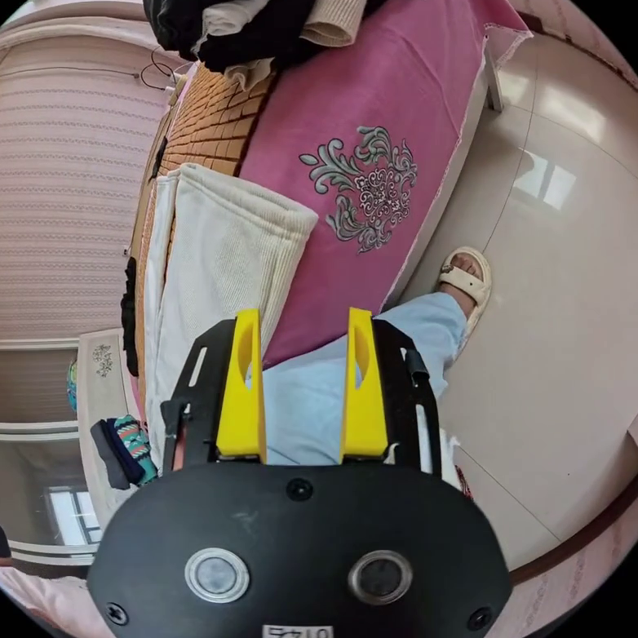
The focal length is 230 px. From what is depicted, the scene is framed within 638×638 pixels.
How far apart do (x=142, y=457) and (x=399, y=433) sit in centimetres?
119.5

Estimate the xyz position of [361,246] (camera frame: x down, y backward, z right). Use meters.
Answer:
(-0.071, -0.219, 0.043)

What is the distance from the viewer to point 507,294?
39.6 centimetres

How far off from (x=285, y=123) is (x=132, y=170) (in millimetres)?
1877

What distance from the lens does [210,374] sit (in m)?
0.076

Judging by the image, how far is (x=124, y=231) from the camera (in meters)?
1.319

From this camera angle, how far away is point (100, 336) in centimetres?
152.6

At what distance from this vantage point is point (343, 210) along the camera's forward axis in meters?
0.172

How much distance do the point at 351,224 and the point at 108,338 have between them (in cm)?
242.2

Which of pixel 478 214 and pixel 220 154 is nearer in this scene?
pixel 220 154

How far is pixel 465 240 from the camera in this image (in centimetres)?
44.2

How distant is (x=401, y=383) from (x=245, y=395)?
55mm

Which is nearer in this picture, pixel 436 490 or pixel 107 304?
pixel 436 490

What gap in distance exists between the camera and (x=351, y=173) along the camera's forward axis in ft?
0.507

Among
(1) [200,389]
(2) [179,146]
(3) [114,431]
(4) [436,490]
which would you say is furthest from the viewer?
(3) [114,431]

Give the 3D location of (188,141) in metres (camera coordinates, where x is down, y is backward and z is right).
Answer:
(-0.303, -0.277, -0.218)

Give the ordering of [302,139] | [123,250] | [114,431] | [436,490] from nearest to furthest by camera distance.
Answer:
[436,490]
[302,139]
[114,431]
[123,250]

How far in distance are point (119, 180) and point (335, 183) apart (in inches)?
76.30

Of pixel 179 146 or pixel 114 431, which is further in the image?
pixel 114 431

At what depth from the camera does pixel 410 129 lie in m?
0.162

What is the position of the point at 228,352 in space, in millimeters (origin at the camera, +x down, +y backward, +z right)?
(13, -86, -36)

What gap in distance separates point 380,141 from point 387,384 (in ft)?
0.605

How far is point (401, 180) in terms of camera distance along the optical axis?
0.198m
